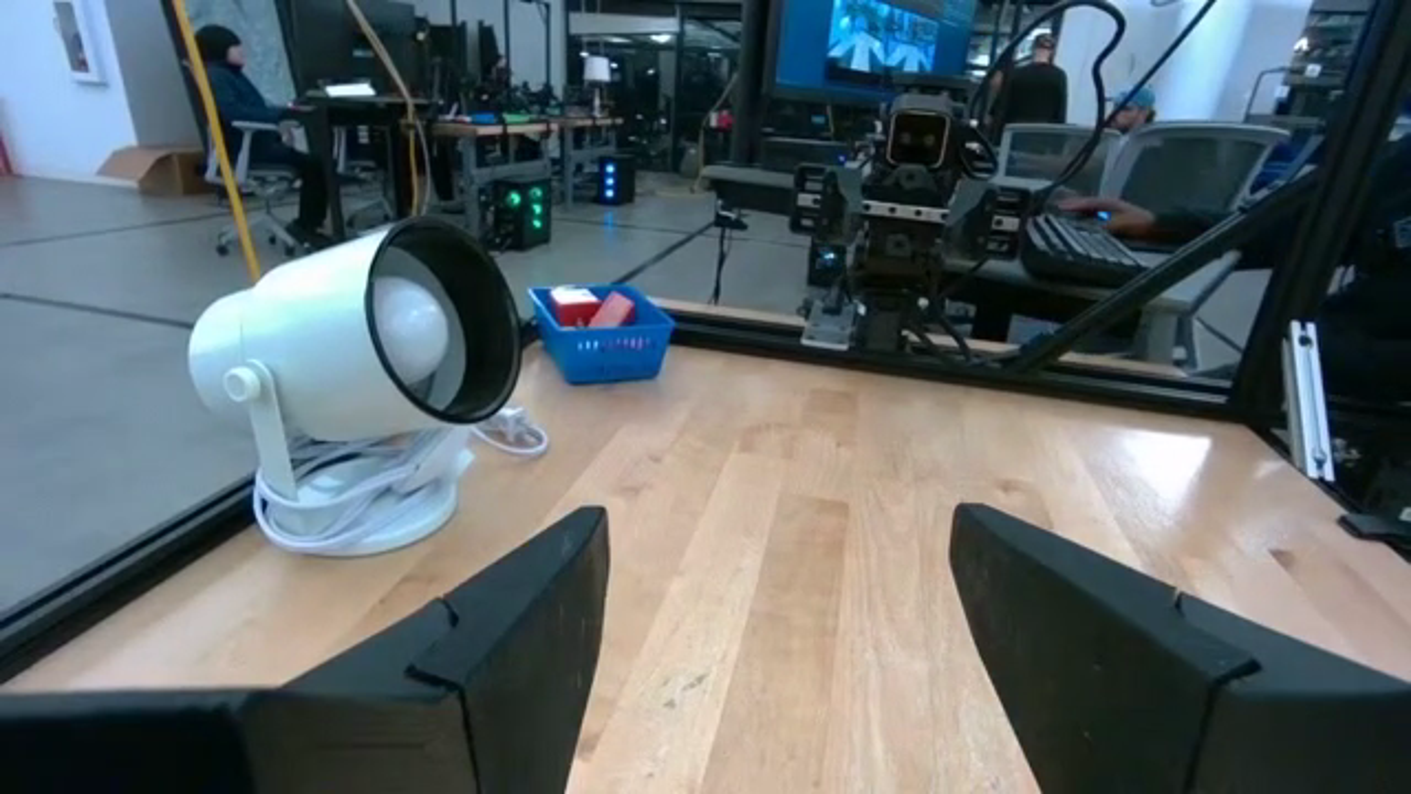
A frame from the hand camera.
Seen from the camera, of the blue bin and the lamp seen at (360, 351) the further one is the blue bin.
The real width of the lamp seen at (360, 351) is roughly 6 in.
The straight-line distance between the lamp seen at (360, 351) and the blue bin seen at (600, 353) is 13 in.
